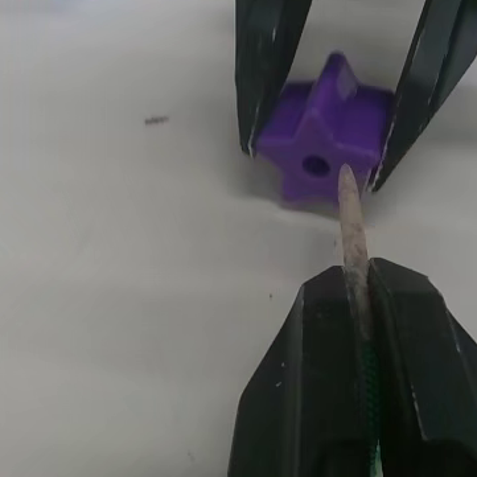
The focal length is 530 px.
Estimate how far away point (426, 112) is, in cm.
12.8
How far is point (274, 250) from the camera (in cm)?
14.4
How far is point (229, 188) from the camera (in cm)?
15.4
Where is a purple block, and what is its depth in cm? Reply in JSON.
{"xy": [325, 127], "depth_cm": 13.1}
